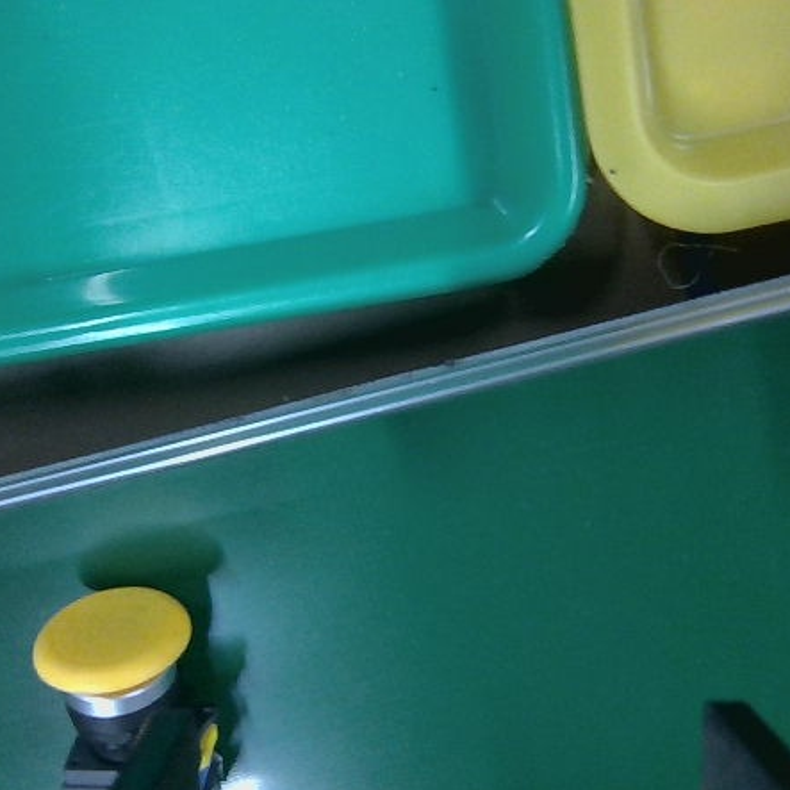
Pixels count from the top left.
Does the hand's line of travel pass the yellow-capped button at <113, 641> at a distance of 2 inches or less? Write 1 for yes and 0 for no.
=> 0
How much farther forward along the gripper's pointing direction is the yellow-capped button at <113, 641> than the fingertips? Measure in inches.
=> ~2.0 inches
